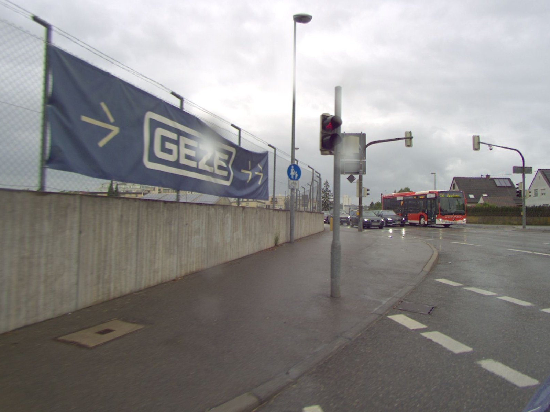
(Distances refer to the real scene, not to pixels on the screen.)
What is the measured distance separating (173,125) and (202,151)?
99cm

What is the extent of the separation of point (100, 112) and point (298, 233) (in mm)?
9185

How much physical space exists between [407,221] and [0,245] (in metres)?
29.9

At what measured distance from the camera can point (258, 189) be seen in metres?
9.94

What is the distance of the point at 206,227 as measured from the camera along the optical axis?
7.19 m

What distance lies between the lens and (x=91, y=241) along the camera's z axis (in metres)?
4.67

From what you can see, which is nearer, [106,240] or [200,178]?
[106,240]

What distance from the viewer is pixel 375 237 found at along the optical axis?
549 inches

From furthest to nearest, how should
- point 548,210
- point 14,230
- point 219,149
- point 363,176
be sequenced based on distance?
point 548,210 > point 363,176 > point 219,149 > point 14,230

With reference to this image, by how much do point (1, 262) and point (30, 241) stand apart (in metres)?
0.33

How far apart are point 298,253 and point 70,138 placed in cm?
615

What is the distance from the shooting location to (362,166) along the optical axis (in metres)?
21.7

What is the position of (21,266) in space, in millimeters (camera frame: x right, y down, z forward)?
(-2726, 624, 3807)

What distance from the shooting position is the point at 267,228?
1026cm

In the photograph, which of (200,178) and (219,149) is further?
(219,149)

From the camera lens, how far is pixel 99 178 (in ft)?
16.1

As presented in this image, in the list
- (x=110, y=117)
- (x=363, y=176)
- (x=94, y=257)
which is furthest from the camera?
(x=363, y=176)

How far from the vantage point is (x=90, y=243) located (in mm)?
4614

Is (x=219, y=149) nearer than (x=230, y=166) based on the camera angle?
Yes

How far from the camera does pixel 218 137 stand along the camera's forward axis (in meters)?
7.71

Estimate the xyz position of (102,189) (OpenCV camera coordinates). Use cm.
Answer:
(-243, -23, 492)

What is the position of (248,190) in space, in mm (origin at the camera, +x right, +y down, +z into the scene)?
(-715, -393, 9151)

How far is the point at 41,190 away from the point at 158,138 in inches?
91.0
